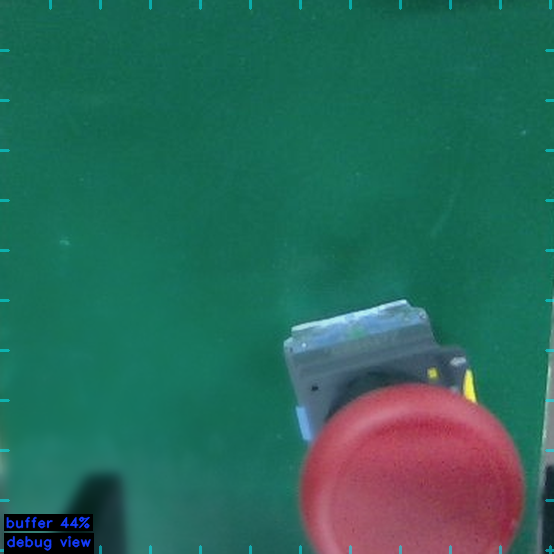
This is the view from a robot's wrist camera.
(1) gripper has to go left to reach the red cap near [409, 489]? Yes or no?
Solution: no
